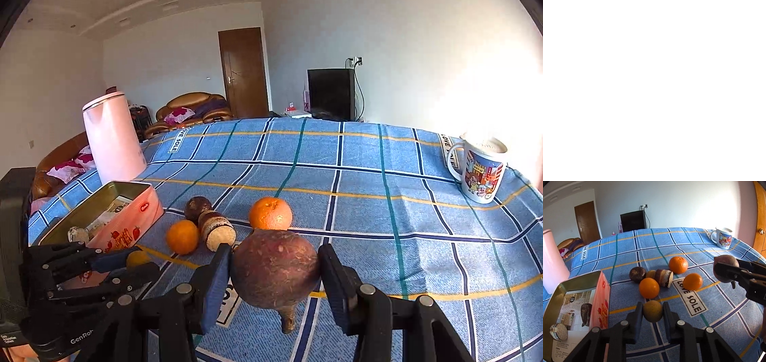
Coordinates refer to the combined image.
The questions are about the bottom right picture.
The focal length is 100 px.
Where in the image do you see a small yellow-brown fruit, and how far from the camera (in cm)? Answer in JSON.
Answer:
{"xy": [652, 312], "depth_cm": 9.9}

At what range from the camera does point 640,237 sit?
1.249 feet

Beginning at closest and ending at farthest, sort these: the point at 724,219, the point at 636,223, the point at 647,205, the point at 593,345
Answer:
the point at 593,345 < the point at 724,219 < the point at 647,205 < the point at 636,223

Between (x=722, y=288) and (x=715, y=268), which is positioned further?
(x=722, y=288)

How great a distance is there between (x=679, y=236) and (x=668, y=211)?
1136 millimetres

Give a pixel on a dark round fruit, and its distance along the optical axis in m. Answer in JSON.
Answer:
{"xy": [637, 274], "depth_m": 0.202}

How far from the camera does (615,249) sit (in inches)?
13.70

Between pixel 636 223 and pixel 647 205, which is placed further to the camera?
pixel 636 223

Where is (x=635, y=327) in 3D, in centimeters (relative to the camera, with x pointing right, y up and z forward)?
(-1.6, -4.7, 7.1)

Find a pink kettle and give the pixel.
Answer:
(547, 260)

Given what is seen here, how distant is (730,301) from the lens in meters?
0.143

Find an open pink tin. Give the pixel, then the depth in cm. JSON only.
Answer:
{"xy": [601, 298], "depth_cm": 13.7}

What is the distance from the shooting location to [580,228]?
277.6 cm

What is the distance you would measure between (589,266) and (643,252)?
8.31 inches

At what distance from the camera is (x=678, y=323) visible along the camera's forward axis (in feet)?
0.237

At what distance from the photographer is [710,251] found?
32.8cm

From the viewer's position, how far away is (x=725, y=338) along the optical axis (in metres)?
0.088

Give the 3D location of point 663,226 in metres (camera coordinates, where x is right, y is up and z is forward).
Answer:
(0.142, 0.746, 1.462)

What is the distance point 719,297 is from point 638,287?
0.171 m

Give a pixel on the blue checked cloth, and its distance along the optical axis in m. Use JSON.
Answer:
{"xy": [710, 322], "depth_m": 0.118}

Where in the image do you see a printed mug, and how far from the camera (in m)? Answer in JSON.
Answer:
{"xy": [723, 237], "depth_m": 0.343}

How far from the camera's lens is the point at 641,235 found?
385 millimetres

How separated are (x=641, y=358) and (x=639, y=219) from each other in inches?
68.51
